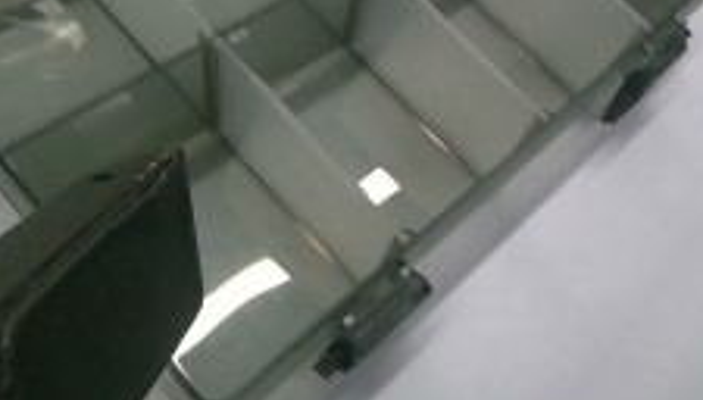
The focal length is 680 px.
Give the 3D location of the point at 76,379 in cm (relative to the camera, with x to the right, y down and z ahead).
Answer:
(-2.6, 1.7, 7.2)

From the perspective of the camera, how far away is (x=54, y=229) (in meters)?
0.07

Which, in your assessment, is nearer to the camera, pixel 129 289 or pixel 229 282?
pixel 129 289

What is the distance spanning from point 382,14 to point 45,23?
0.302 feet

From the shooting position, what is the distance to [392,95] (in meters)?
0.20

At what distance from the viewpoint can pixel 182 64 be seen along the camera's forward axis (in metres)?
0.15

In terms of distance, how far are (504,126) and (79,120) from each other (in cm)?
9.7

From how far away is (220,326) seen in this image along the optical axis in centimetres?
17.1

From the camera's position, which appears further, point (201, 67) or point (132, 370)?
point (201, 67)

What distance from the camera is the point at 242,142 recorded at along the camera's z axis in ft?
0.59

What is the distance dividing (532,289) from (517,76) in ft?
0.23

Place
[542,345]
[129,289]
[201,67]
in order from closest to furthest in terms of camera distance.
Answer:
1. [129,289]
2. [201,67]
3. [542,345]

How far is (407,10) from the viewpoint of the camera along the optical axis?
6.87 inches

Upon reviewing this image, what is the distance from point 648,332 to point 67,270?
0.17 metres

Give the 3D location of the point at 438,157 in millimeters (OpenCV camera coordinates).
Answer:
(26, -13, 199)

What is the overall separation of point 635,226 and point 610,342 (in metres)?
0.04

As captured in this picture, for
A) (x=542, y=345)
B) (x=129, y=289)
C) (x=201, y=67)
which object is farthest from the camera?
(x=542, y=345)

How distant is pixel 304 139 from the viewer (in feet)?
0.49

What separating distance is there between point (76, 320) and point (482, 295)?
5.15 inches

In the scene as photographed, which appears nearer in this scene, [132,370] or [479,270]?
[132,370]

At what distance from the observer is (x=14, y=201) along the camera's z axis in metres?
0.14

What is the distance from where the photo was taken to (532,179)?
0.662 feet

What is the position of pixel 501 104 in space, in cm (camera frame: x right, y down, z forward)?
(3.8, -2.4, 16.8)
